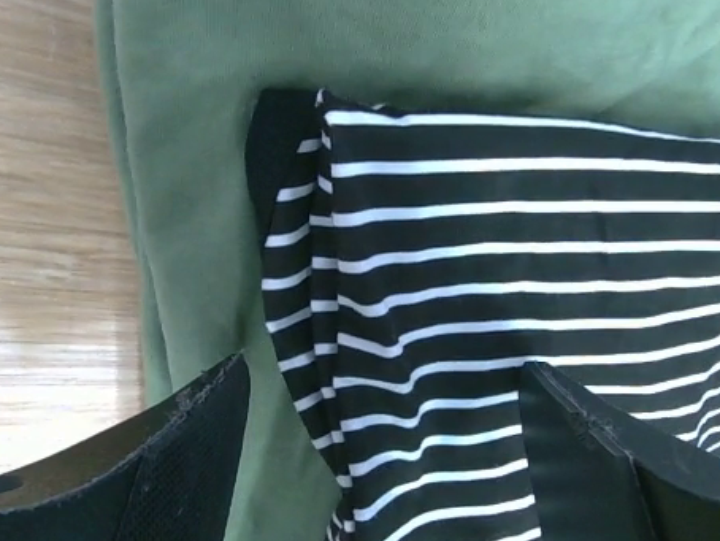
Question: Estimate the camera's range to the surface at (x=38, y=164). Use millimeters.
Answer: 147

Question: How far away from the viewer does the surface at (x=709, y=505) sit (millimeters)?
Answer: 58

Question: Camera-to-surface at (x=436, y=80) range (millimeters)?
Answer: 148

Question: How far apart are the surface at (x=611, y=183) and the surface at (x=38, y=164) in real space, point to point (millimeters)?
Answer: 133

